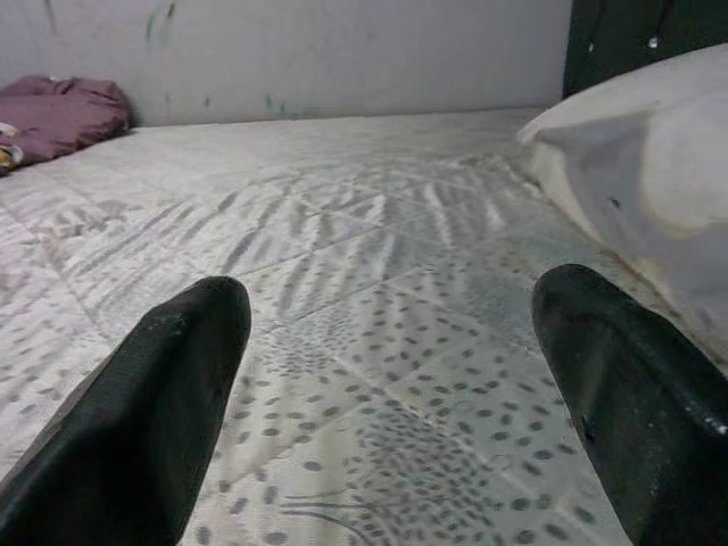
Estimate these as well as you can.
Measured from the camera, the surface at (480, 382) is 27.7 cm away.
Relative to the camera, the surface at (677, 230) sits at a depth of 32.0 cm.
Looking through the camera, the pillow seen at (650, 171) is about 35.9 cm away.
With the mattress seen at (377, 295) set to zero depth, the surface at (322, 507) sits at -17.6 cm.
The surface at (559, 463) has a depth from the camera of 22.2 cm.
